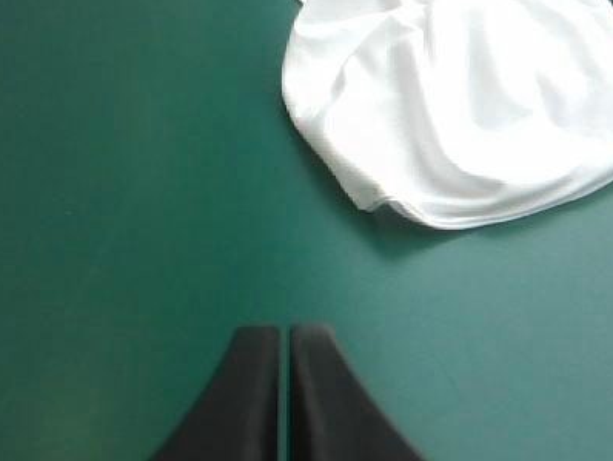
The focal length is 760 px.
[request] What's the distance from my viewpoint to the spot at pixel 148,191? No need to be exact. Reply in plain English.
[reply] Roughly 423 millimeters from the viewpoint.
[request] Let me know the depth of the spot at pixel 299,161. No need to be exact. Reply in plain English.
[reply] Roughly 435 millimeters.
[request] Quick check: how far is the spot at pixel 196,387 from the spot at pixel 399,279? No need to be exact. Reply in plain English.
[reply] Best guess: 108 millimeters.
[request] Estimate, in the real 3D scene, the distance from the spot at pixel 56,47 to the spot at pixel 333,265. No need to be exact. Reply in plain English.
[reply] Roughly 309 millimeters in a straight line.
